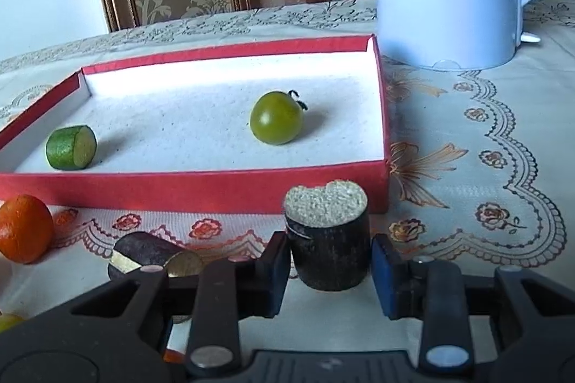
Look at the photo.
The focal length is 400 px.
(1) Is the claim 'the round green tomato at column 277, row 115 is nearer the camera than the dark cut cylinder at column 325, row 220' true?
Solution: No.
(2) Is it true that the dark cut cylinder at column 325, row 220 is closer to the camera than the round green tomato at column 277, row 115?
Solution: Yes.
